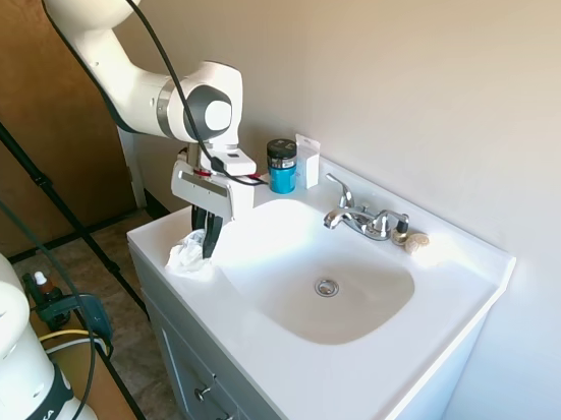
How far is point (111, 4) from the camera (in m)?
0.40
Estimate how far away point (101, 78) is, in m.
0.55
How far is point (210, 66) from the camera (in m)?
0.63
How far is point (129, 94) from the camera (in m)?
0.58
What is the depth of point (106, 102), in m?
0.59
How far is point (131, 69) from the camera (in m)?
0.59
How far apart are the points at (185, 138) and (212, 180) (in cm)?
11.6
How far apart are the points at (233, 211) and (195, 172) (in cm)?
10.7
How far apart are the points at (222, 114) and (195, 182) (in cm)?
16.9
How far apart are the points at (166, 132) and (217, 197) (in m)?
0.15
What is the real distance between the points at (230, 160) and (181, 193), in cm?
15.8
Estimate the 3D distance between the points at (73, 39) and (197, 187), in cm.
31.1
